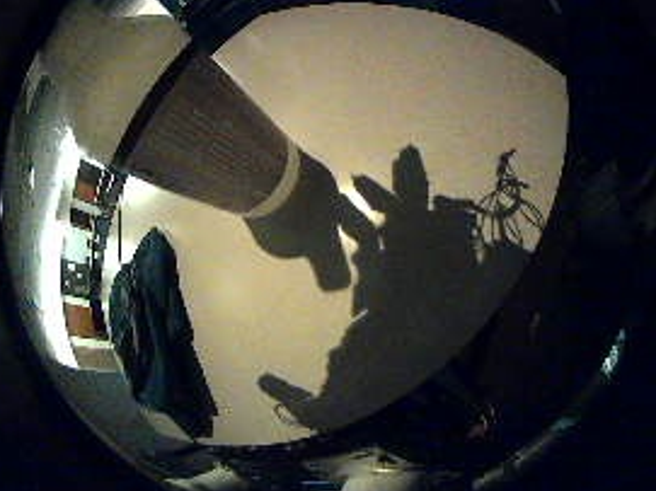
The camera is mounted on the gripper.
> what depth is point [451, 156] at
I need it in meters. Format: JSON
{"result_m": 0.098}
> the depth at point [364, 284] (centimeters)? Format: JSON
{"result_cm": 11.6}
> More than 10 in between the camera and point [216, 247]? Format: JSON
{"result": false}
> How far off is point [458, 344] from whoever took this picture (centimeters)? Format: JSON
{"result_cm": 9.2}
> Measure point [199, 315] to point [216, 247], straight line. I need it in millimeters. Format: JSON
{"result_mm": 81}
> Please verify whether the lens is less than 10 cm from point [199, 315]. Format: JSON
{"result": false}
